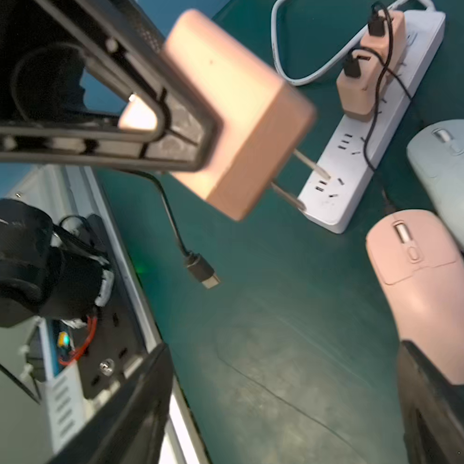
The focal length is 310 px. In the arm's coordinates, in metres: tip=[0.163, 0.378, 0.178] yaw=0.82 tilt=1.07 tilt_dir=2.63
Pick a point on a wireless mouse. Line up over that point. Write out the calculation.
Wireless mouse: pixel (459, 162)
Where the gripper would land: (367, 390)
Offset right in the picture ≈ 0.094 m
Offset up in the picture ≈ 0.141 m
Picture right, in the arm's axes = (cos(yaw), sin(yaw)) = (cos(0.82), sin(0.82)) = (0.682, 0.731)
Picture up, in the arm's axes = (-sin(yaw), cos(yaw)) = (-0.731, 0.682)
Move = offset right * picture right + offset up * picture up = 0.094 * (0.682, 0.731) + 0.141 * (-0.731, 0.682) = (-0.039, 0.165) m
Goal = tip + move = (0.163, 0.378) + (-0.039, 0.165) = (0.124, 0.543) m
Length of the move = sqrt((-0.039)^2 + 0.165^2) = 0.170 m
Lined up already (within 0.02 m)? 0.170 >= 0.02, so no
